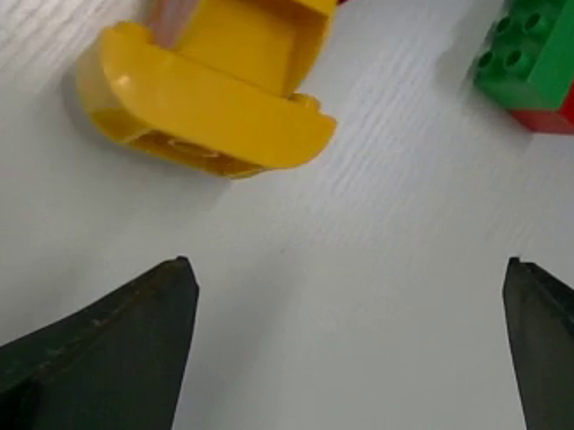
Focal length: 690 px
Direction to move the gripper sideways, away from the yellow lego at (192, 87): right.
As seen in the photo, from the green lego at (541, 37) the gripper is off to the left.
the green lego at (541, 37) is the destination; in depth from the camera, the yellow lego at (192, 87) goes farther
